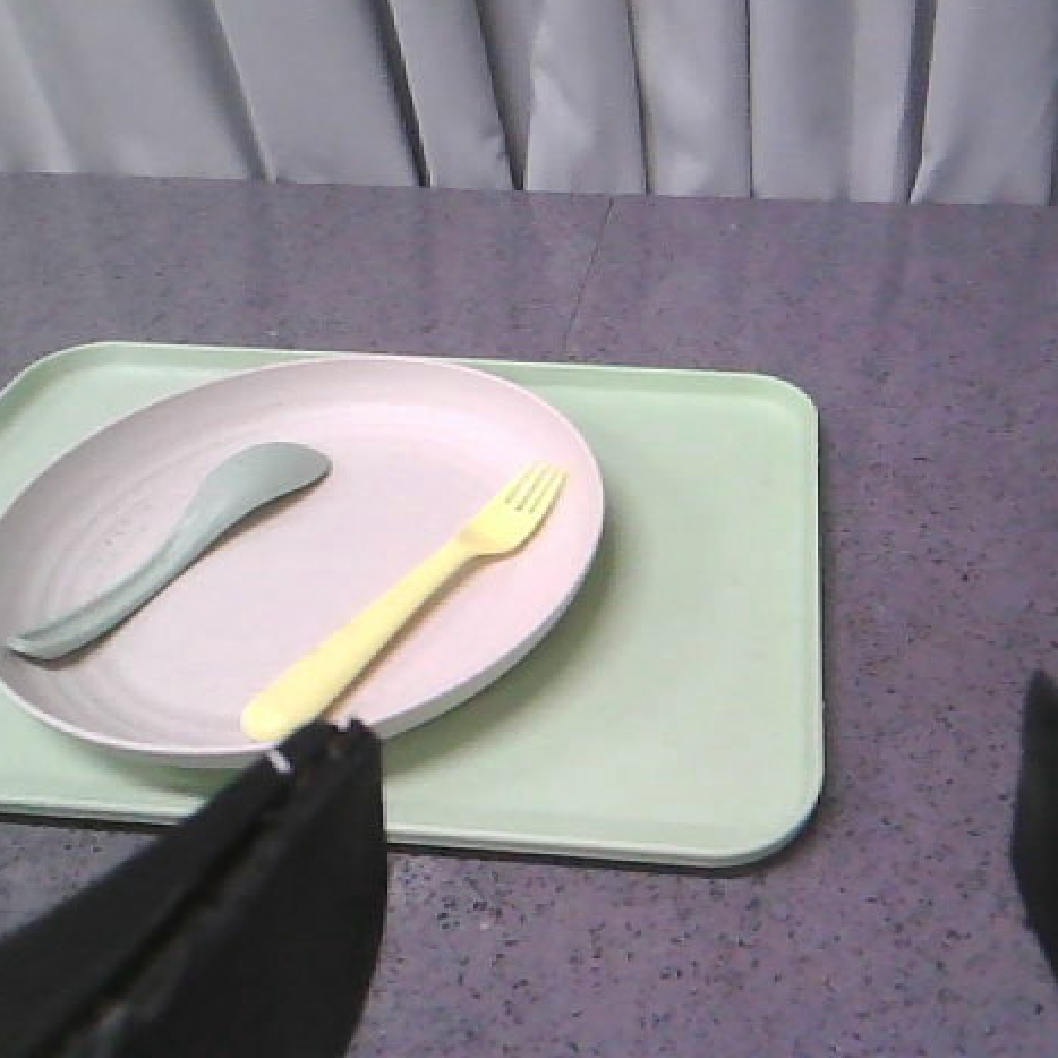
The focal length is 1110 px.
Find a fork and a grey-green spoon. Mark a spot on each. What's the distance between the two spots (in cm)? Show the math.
Fork: pixel (508, 519), depth ≈ 45.1 cm
Grey-green spoon: pixel (252, 479), depth ≈ 45.9 cm
Offset in the image plane ≈ 10.7 cm
Depth offset = 45.9 - 45.1 = 0.8 cm
Total distance = √(offset in the image plane² + depth offset²) = √(10.7² + 0.8²) = 10.7 cm
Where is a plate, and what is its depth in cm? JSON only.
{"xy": [422, 436], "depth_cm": 49.8}
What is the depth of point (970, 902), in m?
0.328
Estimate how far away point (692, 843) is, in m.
0.341
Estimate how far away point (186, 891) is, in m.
0.081
